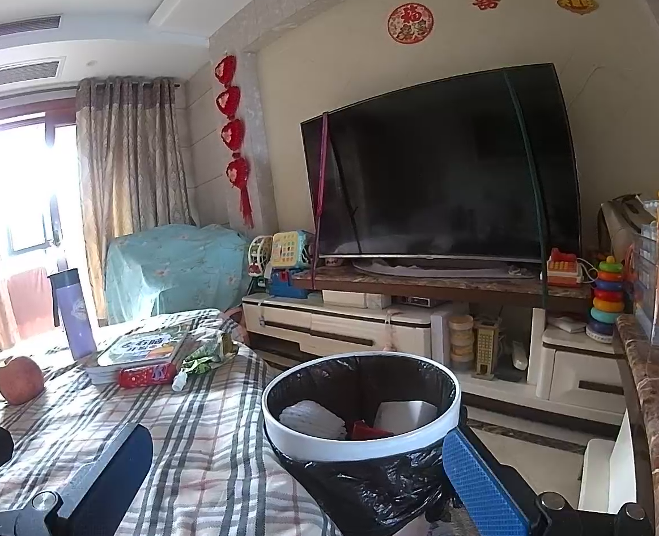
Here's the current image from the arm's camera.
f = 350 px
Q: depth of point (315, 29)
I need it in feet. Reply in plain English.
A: Roughly 5.6ft from the viewpoint.
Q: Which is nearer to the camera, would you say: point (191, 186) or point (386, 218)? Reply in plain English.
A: The closer one is point (386, 218).
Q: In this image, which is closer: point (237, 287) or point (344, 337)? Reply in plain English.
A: That's point (344, 337).
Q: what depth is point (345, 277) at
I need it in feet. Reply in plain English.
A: It's 4.8ft away.
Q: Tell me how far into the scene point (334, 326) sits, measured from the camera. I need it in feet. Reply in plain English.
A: 4.8ft, roughly.
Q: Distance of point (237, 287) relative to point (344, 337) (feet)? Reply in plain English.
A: Estimated: 2.7ft.
